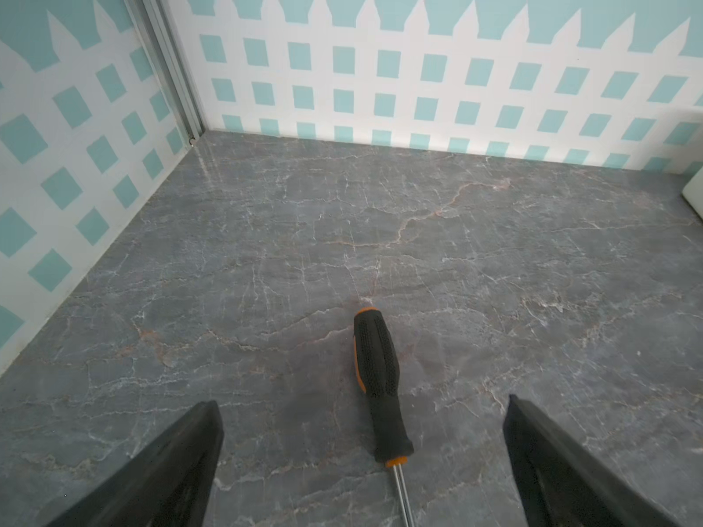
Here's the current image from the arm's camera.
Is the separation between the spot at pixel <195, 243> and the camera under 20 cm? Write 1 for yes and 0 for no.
0

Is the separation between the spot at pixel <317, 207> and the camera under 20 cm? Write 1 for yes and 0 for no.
0

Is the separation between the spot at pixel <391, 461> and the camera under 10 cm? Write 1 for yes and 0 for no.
0

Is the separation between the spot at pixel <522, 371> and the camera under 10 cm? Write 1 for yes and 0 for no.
0

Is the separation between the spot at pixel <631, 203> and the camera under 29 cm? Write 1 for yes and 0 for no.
0

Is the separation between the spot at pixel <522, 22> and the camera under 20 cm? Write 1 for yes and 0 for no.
0

